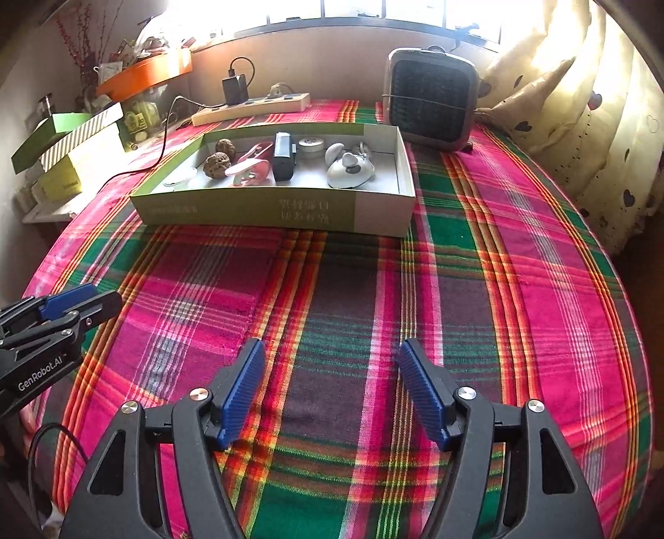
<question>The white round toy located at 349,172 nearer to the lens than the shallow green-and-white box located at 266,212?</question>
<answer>nope</answer>
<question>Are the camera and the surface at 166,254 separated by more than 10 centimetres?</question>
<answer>yep</answer>
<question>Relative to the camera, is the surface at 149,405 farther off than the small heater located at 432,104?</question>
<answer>nope</answer>
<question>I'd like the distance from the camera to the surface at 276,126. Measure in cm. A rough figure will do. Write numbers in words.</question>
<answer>twenty-five centimetres</answer>
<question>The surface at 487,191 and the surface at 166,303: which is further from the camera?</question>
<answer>the surface at 487,191</answer>
